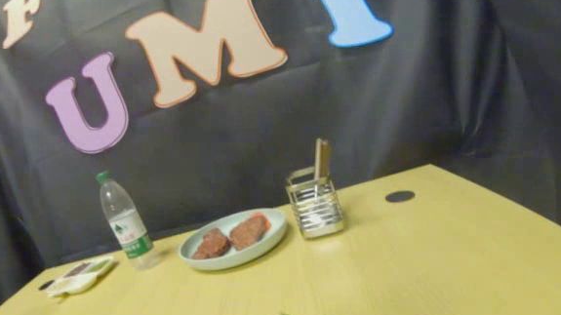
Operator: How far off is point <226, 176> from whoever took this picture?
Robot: approx. 0.896 m
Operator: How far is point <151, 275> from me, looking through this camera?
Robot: approx. 0.549 m
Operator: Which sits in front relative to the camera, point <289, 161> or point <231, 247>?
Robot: point <231, 247>
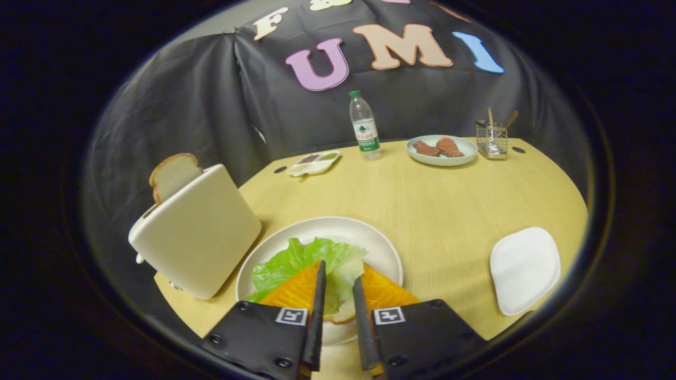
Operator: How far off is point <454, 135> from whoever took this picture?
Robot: approx. 0.630 m
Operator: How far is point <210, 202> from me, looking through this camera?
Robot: approx. 0.213 m
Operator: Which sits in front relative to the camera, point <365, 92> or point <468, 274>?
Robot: point <468, 274>
